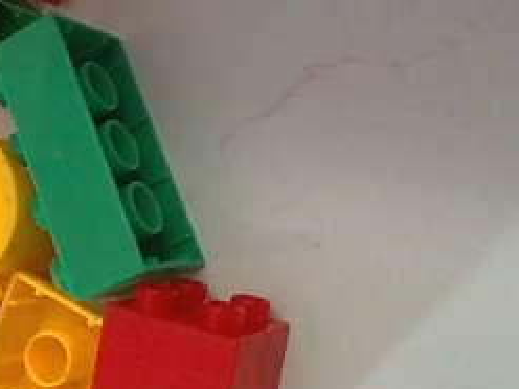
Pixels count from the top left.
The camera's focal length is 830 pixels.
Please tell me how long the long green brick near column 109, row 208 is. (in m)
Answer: 0.064 meters
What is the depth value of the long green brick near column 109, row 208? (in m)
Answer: 0.177 meters
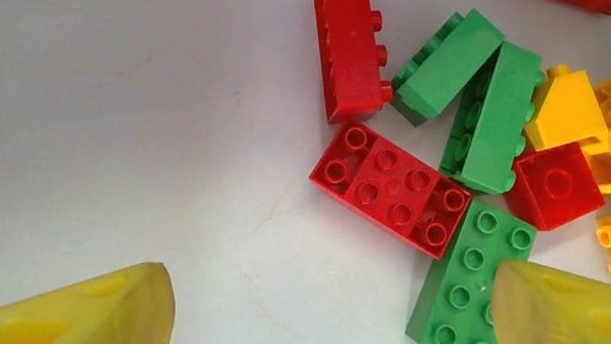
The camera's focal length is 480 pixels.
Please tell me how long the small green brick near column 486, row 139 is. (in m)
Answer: 0.065 meters
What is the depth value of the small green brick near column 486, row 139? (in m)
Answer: 0.198 meters
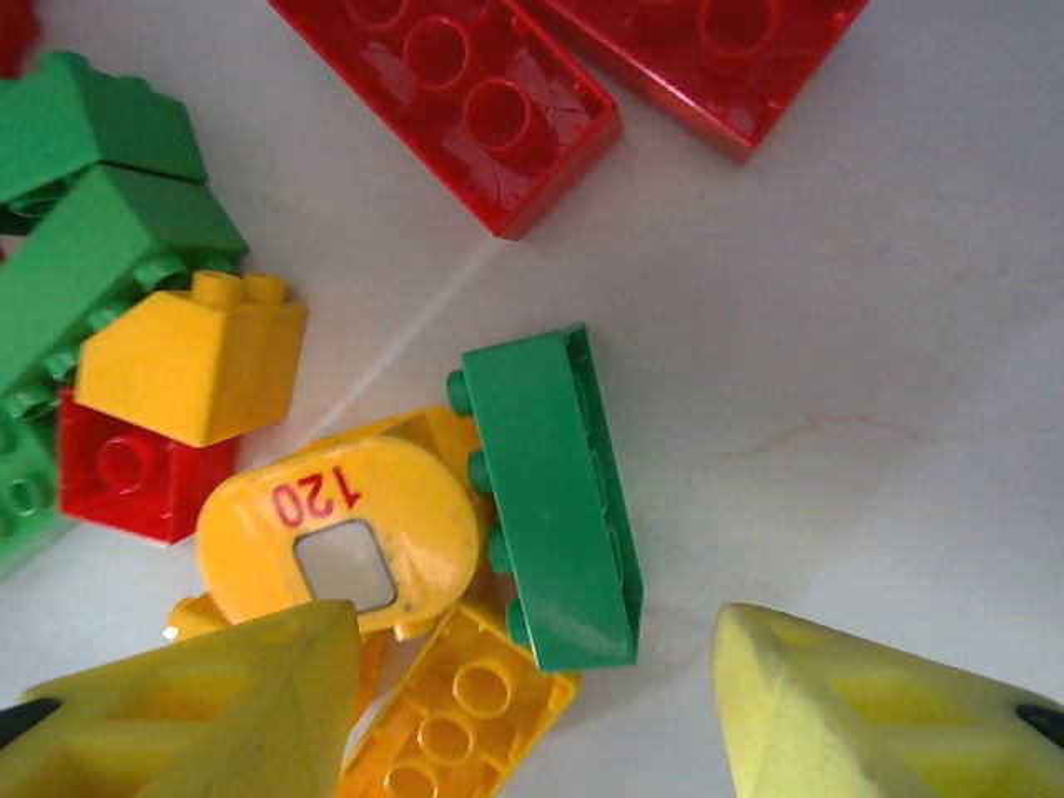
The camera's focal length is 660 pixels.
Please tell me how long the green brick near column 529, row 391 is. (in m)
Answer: 0.062 meters
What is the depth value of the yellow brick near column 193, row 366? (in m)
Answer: 0.130 meters
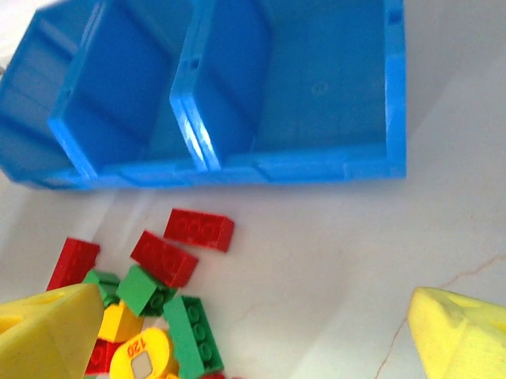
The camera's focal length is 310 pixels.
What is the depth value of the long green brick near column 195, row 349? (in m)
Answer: 0.240 meters
